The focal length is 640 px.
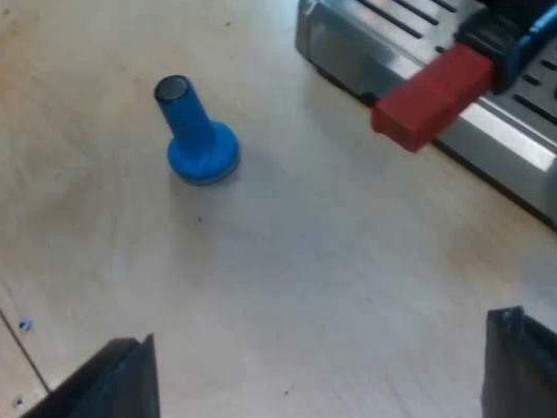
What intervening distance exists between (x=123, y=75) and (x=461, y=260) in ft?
1.02

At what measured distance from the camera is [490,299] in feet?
1.19

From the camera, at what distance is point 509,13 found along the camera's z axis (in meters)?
0.26

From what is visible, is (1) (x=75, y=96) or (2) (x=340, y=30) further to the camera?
(1) (x=75, y=96)

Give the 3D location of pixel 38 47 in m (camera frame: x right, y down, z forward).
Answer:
(-0.206, -0.139, 0.569)

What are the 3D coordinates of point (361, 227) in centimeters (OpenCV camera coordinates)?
(5.3, 1.2, 40.7)

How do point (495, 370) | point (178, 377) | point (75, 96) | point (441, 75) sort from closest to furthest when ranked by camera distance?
point (495, 370), point (441, 75), point (178, 377), point (75, 96)

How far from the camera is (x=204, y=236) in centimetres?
42.7

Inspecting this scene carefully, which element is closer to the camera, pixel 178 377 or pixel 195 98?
pixel 178 377

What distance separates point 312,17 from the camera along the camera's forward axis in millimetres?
447

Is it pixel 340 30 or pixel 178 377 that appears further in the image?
pixel 340 30

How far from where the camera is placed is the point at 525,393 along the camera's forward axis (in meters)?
0.10

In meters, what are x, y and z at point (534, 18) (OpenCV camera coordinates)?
(0.103, -0.077, 0.257)

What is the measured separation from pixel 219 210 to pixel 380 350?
0.15 metres

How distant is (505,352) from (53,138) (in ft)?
1.51

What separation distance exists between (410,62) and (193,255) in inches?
7.31

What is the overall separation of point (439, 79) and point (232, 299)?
0.664 ft

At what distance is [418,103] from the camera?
9.79 inches

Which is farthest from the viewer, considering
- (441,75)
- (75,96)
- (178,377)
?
(75,96)

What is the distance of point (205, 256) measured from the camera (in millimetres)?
419

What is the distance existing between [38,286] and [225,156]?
0.15 meters

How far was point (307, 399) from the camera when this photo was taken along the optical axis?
0.35m

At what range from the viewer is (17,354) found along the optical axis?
16.01 inches
